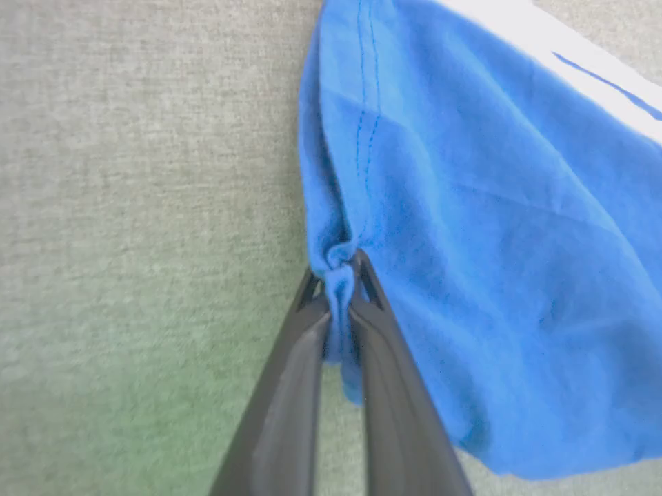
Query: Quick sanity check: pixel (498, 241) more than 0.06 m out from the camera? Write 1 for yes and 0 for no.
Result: 1
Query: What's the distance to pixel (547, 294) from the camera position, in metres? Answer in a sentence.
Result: The camera is separated from pixel (547, 294) by 0.134 m.
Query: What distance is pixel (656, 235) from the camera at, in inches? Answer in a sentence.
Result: Pixel (656, 235) appears at a camera distance of 6.1 in.
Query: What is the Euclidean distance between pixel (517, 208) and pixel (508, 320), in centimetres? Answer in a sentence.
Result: The real-world distance between pixel (517, 208) and pixel (508, 320) is approximately 4.5 cm.
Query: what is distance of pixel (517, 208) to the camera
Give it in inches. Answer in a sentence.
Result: The distance between the lens and pixel (517, 208) is 5.2 in.
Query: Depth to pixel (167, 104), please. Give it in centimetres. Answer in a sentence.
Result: From the viewpoint of this photo, pixel (167, 104) is 9.9 cm away.
